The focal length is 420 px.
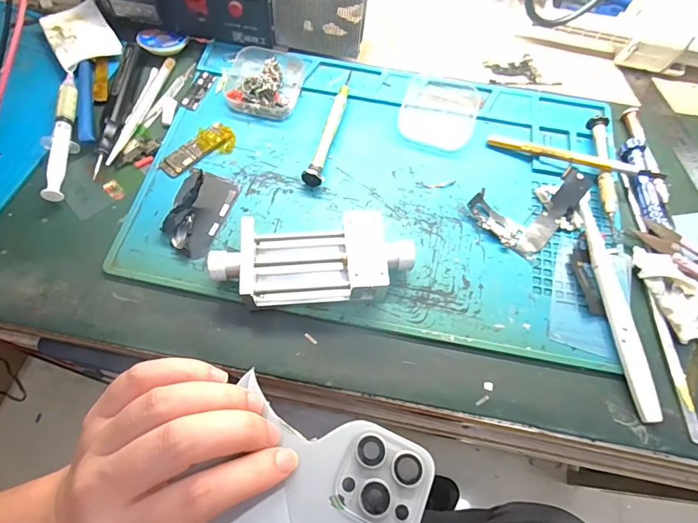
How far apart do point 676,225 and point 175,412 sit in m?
0.385

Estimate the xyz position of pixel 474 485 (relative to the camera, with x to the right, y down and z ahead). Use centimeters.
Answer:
(27.6, 49.5, 93.9)

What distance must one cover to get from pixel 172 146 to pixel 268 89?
0.095 m

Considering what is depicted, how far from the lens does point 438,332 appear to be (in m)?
0.294

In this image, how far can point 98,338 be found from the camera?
28.1 centimetres

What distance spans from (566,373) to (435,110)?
0.238 m

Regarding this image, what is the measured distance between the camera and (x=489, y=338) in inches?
11.59

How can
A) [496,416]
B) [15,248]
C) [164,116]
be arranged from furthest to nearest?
[164,116] → [15,248] → [496,416]

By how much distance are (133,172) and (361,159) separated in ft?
0.616

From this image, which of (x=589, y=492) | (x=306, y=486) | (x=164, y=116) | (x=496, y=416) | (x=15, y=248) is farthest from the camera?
(x=589, y=492)

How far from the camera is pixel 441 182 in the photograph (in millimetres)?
348

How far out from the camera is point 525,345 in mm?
293

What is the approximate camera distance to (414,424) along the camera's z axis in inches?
16.41

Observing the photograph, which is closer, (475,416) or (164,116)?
(475,416)

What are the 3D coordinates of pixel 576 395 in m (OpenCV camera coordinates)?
(0.150, 0.088, 0.282)

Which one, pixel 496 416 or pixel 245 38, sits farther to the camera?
pixel 245 38

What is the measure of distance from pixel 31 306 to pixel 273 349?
17.3 centimetres

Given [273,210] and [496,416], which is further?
[273,210]

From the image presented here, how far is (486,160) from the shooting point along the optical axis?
35.8 cm

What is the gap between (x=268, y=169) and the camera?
345mm

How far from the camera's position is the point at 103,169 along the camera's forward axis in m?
0.331

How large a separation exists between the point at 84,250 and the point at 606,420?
0.381 metres

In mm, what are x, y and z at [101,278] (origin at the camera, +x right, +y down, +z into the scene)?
(-180, 13, 298)
